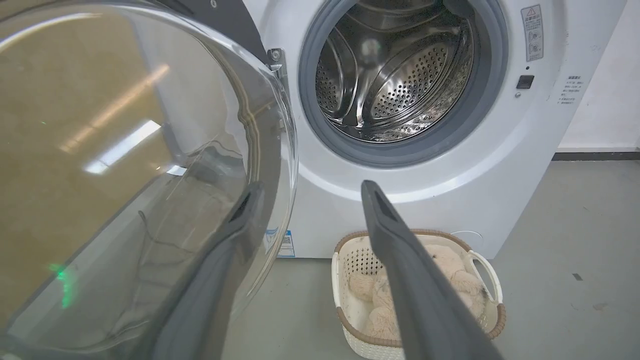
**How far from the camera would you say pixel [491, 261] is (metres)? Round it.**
~0.66 metres

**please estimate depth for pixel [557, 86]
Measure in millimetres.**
~374 millimetres

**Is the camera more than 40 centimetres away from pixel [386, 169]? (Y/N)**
Y

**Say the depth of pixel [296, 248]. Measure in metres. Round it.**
~0.65 metres

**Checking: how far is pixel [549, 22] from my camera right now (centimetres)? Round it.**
~34 centimetres

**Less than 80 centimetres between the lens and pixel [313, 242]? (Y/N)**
Y

